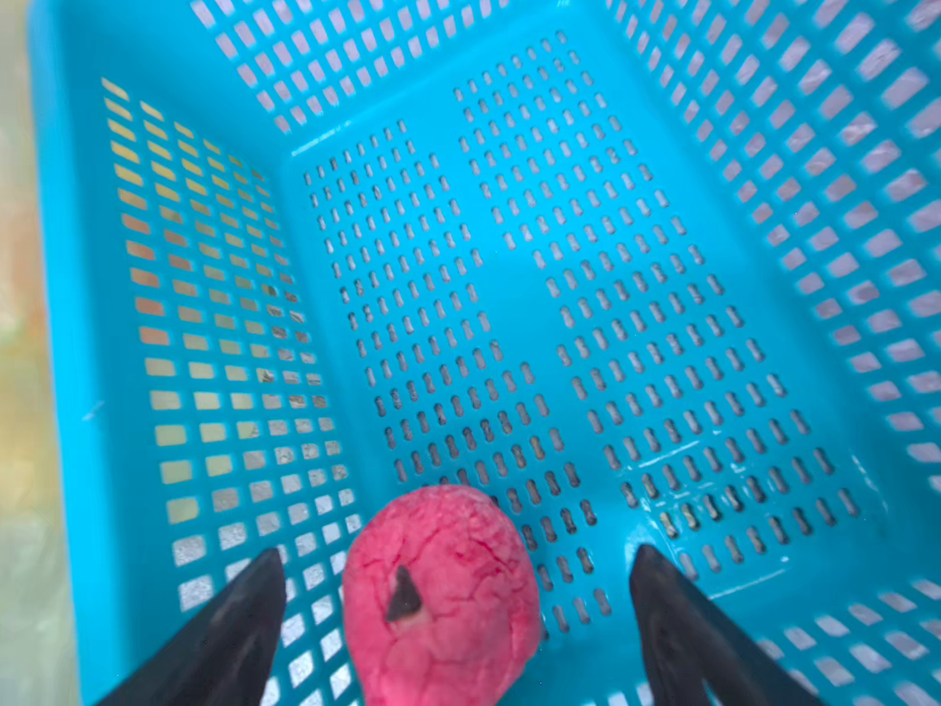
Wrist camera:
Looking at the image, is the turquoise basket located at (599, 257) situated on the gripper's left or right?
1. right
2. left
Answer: 1
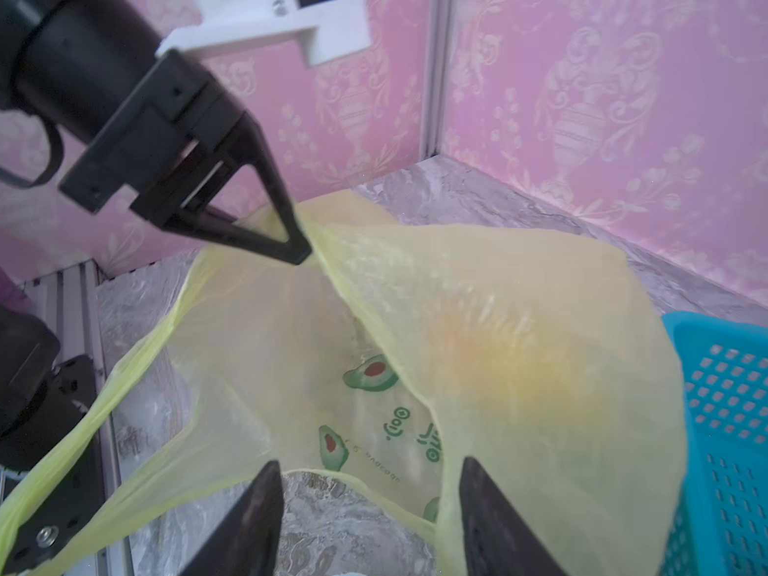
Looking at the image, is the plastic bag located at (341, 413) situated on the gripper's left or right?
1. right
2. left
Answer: 2
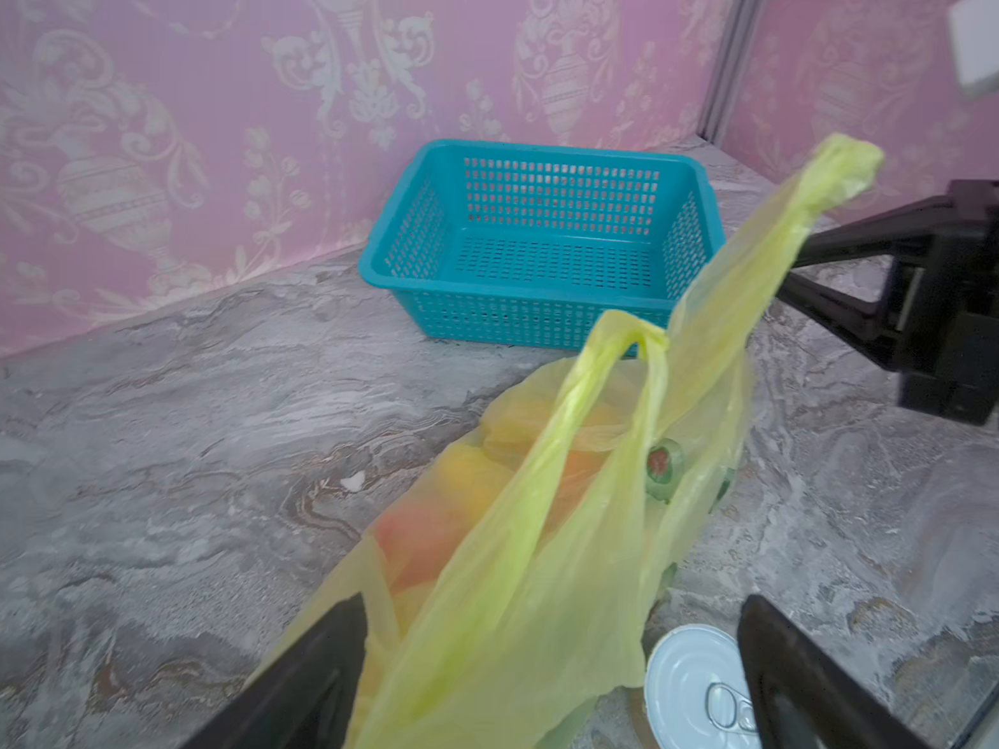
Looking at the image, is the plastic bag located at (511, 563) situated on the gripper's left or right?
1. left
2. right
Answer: 1
